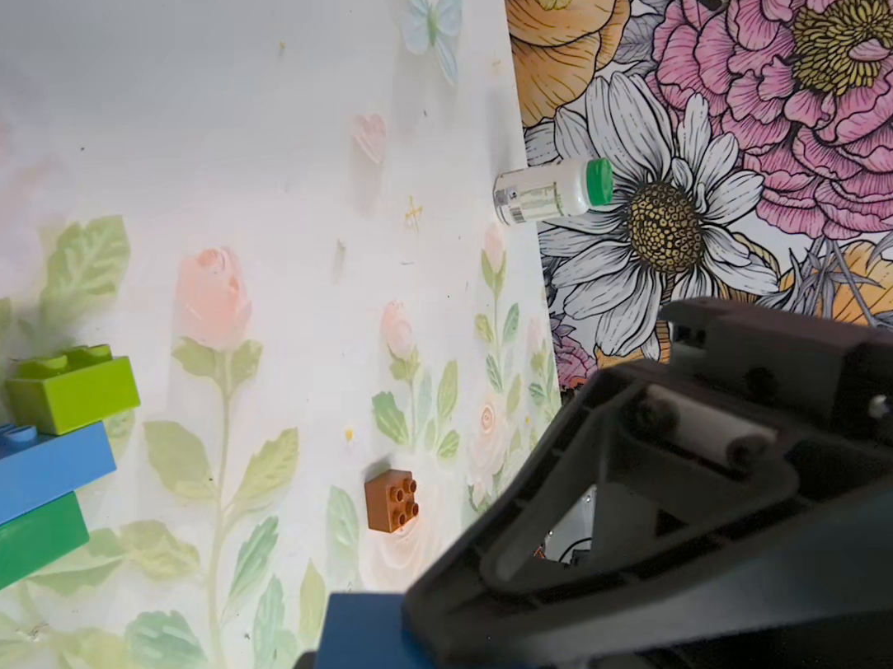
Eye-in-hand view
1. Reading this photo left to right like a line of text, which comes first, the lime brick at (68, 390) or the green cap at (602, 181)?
The lime brick.
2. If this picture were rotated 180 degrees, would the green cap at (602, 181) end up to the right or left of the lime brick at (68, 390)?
Left.
